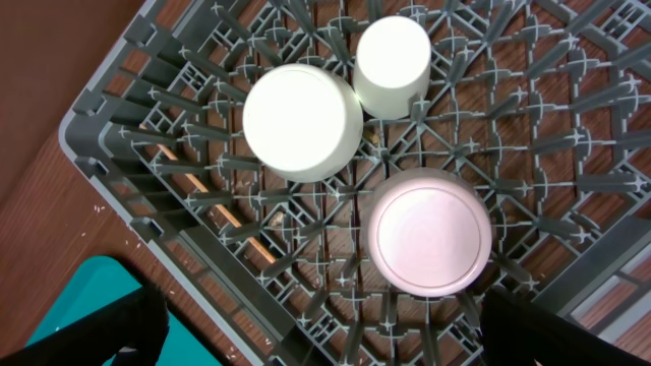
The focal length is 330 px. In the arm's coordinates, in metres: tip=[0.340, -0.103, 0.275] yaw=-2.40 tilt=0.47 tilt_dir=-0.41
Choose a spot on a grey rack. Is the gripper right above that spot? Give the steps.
Grey rack: at (331, 319)
Spot straight below the gripper: (369, 221)
Error right in the picture ≈ -0.047 m
Error up in the picture ≈ -0.122 m
Picture right, in the arm's axes = (cos(yaw), sin(yaw)) = (cos(-2.40), sin(-2.40)) = (-0.737, -0.675)
Picture up, in the arm's axes = (-sin(yaw), cos(yaw)) = (0.675, -0.737)
Move = error right * picture right + error up * picture up = -0.047 * (-0.737, -0.675) + (-0.122) * (0.675, -0.737) = (-0.048, 0.122) m
Target = tip + move = (0.340, -0.103) + (-0.048, 0.122) = (0.292, 0.019) m
Distance to move = sqrt((-0.048)^2 + 0.122^2) = 0.131 m
Lined up (within 0.02 m)? 0.131 >= 0.02, so no
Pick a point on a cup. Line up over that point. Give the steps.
Cup: at (303, 117)
Spot straight below the gripper: (369, 221)
Error right in the picture ≈ -0.058 m
Error up in the picture ≈ 0.090 m
Picture right, in the arm's axes = (cos(yaw), sin(yaw)) = (cos(-2.40), sin(-2.40)) = (-0.737, -0.675)
Picture up, in the arm's axes = (-sin(yaw), cos(yaw)) = (0.675, -0.737)
Move = error right * picture right + error up * picture up = -0.058 * (-0.737, -0.675) + 0.090 * (0.675, -0.737) = (0.103, -0.027) m
Target = tip + move = (0.340, -0.103) + (0.103, -0.027) = (0.443, -0.130) m
Distance to move = sqrt(0.103^2 + (-0.027)^2) = 0.106 m
Lined up already (within 0.02 m)? 0.106 >= 0.02, so no
